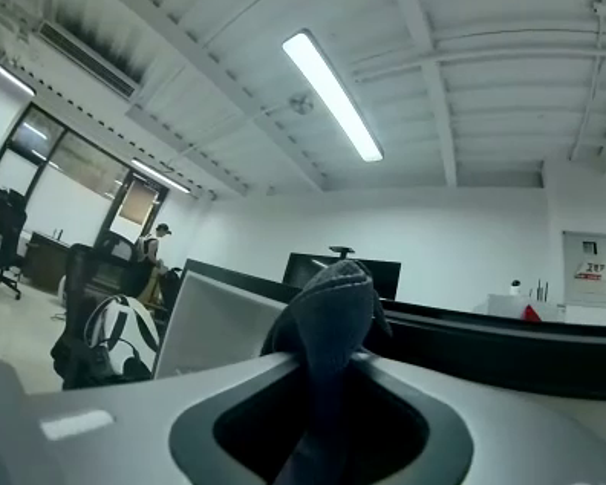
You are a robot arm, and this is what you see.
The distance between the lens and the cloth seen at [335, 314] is 0.3 feet.
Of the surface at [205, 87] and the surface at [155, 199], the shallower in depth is the surface at [205, 87].
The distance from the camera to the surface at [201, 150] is 11.3 feet.
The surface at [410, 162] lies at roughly 7.4 feet from the camera.
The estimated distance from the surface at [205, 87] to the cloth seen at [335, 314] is 9.3 feet.
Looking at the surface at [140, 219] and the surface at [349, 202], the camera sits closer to the surface at [349, 202].
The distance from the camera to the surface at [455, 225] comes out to 6.5 feet.
